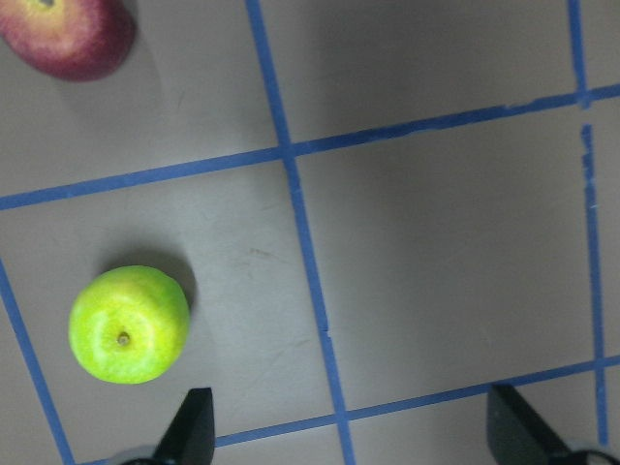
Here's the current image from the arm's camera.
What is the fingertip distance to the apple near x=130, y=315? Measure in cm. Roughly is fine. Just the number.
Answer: 19
